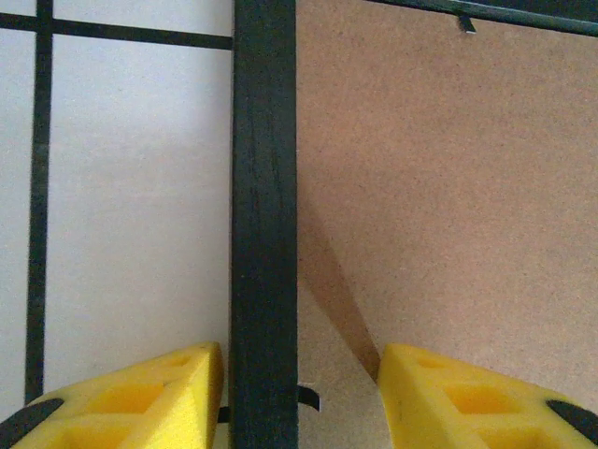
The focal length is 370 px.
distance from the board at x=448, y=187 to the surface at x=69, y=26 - 11.1 centimetres
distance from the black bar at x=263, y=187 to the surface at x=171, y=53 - 4.5 centimetres
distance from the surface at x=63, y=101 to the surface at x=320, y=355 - 9.2 centimetres
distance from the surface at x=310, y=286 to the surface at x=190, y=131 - 5.2 centimetres
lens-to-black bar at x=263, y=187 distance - 9.1 centimetres
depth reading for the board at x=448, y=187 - 10.9 centimetres
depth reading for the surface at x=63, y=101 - 9.2 centimetres
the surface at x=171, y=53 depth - 9.9 centimetres
